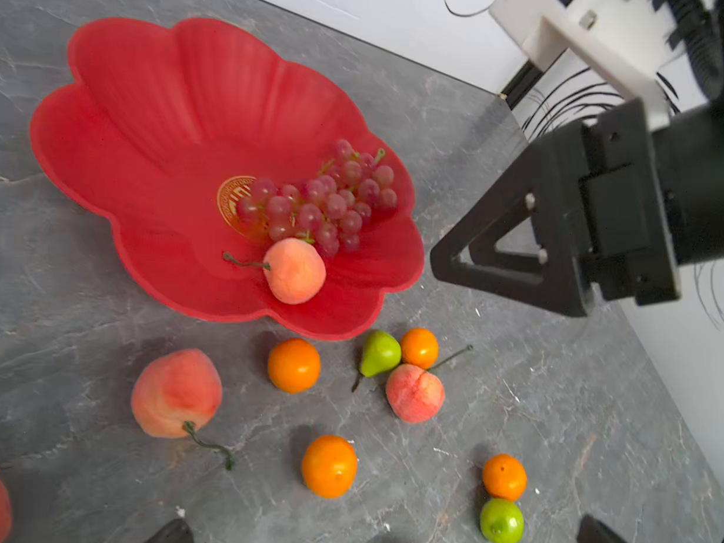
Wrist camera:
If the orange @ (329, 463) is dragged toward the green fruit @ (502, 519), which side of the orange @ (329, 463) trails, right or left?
left
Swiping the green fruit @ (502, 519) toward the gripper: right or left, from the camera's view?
left
